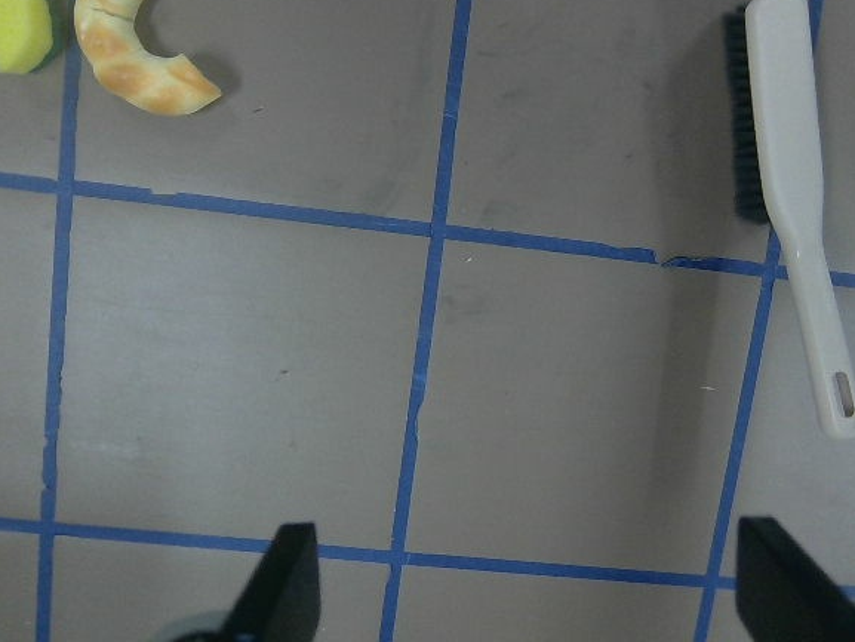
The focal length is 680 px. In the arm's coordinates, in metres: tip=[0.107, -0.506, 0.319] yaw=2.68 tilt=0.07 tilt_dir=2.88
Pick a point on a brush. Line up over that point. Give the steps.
Brush: pixel (790, 183)
Where the gripper would land: (462, 333)
Gap right in the image ≈ 0.206 m
Gap up in the image ≈ 0.097 m
Image right, in the arm's axes = (cos(yaw), sin(yaw)) = (cos(2.68), sin(2.68)) = (-0.895, 0.445)
Image up, in the arm's axes = (-sin(yaw), cos(yaw)) = (-0.445, -0.895)
Move = gap right · image right + gap up · image up = 0.206 · (-0.895, 0.445) + 0.097 · (-0.445, -0.895) = (-0.228, 0.005) m
Goal = tip + move = (0.107, -0.506) + (-0.228, 0.005) = (-0.121, -0.501) m
Distance to move = √((-0.228)² + 0.005²) = 0.228 m
Lined up before moving (within 0.02 m)? 0.228 ≥ 0.02, so no
